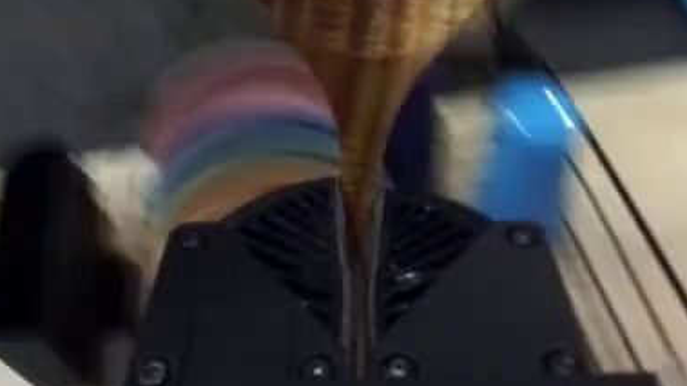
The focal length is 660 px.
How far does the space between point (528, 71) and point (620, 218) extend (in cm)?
91.9

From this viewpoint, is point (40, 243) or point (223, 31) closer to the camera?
point (40, 243)

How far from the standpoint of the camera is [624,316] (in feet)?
1.81

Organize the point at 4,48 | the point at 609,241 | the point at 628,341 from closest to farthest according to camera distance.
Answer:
the point at 628,341
the point at 609,241
the point at 4,48

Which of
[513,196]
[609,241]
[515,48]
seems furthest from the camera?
[515,48]

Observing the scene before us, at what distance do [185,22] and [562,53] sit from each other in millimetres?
1363

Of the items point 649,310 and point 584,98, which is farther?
point 584,98

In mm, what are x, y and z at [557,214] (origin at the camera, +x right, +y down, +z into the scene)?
(160, 16, 499)

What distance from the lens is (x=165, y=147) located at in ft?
1.60

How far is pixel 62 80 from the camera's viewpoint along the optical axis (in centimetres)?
208.8

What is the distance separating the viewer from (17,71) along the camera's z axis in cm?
211.2

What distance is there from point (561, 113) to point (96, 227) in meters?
0.36

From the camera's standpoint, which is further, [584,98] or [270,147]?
[584,98]

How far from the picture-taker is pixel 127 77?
2097mm

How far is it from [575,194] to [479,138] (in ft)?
0.35

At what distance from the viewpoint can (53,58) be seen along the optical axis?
2146mm

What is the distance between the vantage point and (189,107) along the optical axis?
50.7cm

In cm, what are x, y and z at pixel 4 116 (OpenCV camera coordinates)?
(-102.1, -23.1, 199.7)

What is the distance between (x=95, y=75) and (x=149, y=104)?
0.24 metres

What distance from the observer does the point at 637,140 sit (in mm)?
669

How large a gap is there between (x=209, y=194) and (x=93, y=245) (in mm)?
141

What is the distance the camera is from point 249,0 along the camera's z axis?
230.1 centimetres

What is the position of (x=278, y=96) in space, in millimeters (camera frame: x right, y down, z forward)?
(-51, -76, 516)
